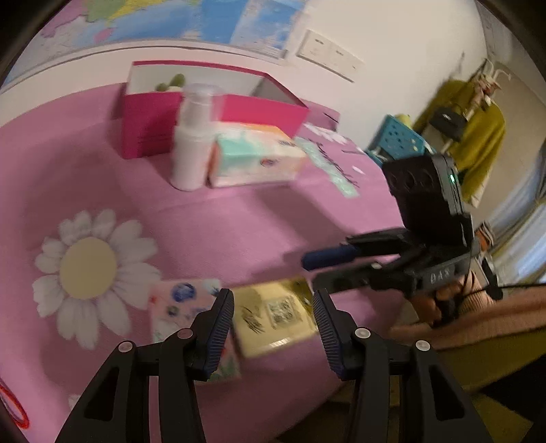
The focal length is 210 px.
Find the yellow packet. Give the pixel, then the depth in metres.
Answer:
(277, 316), 0.142 metres

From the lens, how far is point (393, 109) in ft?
2.27

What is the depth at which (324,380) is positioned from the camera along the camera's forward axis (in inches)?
5.90

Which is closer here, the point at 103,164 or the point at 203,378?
the point at 203,378

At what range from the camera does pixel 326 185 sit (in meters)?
0.34

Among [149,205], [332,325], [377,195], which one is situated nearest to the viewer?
[332,325]

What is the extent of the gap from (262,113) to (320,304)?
10.83 inches

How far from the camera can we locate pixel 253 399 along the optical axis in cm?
12.3

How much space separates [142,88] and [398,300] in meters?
0.54

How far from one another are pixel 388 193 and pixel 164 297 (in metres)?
0.49

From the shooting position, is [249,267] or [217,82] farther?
[217,82]

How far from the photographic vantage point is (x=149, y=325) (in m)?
0.13

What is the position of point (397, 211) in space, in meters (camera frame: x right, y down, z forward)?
(0.271, -0.057, 0.401)

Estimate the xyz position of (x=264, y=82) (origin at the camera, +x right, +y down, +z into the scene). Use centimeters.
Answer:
(-2.0, -33.4, 36.3)

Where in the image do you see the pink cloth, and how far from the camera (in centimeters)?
(218, 224), 20.7 centimeters

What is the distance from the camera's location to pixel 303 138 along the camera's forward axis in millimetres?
426

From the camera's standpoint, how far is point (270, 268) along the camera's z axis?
0.20m

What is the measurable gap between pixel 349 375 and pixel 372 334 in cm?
2.0

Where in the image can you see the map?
(191, 20)

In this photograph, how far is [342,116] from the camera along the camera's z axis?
0.63 m
